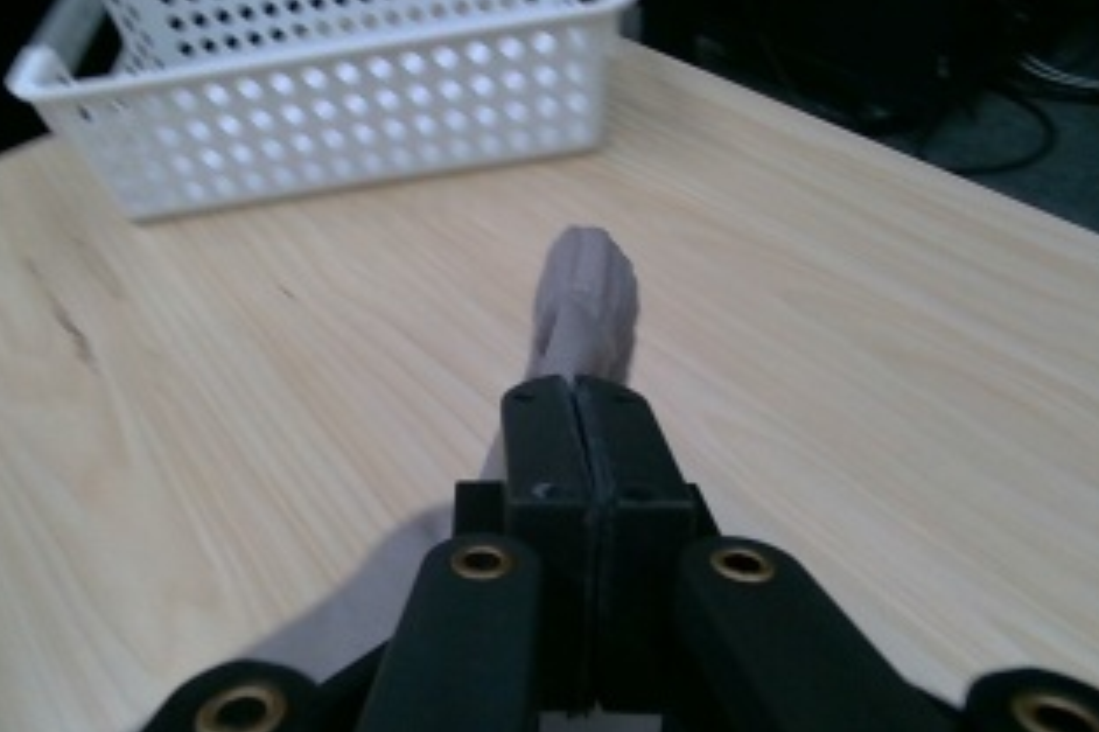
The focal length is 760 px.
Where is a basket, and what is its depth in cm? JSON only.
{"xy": [330, 68], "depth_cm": 32.0}
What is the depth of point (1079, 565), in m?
0.21
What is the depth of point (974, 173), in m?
1.40
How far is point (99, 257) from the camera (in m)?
0.36
